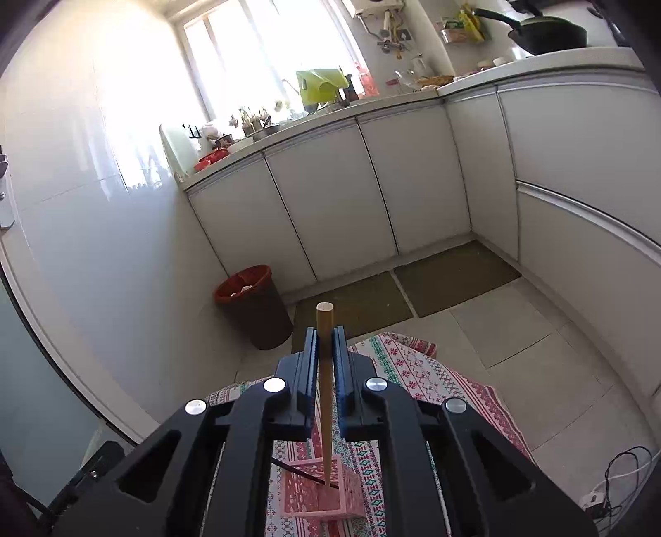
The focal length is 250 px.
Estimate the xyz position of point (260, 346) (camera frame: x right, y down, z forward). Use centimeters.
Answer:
(-28.1, 31.5, 103.4)

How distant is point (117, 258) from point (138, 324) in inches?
7.69

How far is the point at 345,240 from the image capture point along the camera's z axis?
3.629ft

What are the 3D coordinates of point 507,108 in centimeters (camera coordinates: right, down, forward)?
(53.1, -48.1, 48.2)

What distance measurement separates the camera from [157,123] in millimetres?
801

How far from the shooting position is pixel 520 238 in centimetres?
70.6

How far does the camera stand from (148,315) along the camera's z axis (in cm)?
60.5

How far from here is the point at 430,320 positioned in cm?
84.3

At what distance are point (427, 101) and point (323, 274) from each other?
3.004 ft

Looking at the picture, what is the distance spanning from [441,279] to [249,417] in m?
1.077

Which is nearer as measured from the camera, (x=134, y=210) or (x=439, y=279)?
(x=134, y=210)

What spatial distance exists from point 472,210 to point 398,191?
14.74 inches

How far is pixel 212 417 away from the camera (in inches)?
2.60

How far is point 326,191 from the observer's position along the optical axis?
3.279 ft

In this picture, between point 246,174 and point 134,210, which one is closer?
point 134,210

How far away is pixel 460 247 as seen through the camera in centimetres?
114.2

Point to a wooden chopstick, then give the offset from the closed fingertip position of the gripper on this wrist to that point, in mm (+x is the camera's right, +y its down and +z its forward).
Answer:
(325, 372), offset (-1, 14, -6)
